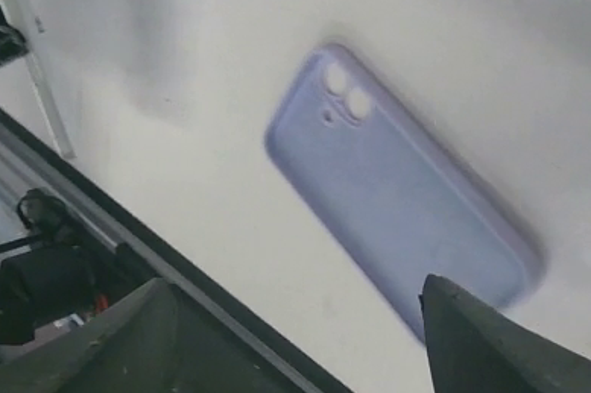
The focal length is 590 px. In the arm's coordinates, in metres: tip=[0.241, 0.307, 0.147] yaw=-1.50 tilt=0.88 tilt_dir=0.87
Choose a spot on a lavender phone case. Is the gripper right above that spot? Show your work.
Lavender phone case: pixel (409, 214)
Going straight down, the gripper lands at: (515, 184)
Gap right in the picture ≈ -0.050 m
Gap up in the picture ≈ -0.024 m
Picture right, in the arm's axes = (cos(yaw), sin(yaw)) = (cos(-1.50), sin(-1.50)) = (0.071, -0.997)
Picture up, in the arm's axes = (-sin(yaw), cos(yaw)) = (0.997, 0.071)
Move = gap right * picture right + gap up * picture up = -0.050 * (0.071, -0.997) + (-0.024) * (0.997, 0.071) = (-0.027, 0.048) m
Target = tip + move = (0.241, 0.307) + (-0.027, 0.048) = (0.214, 0.355) m
Distance to move = sqrt((-0.027)^2 + 0.048^2) = 0.055 m
Lined up (within 0.02 m)? 0.055 >= 0.02, so no
